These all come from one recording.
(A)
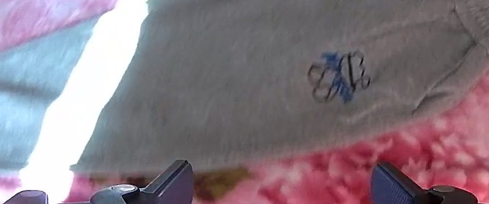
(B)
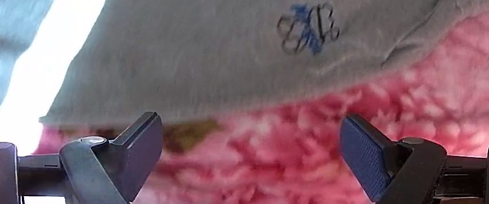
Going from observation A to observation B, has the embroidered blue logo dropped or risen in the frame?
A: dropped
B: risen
B: risen
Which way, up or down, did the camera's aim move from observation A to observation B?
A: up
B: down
B: down
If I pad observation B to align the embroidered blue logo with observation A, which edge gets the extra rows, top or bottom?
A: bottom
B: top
B: top
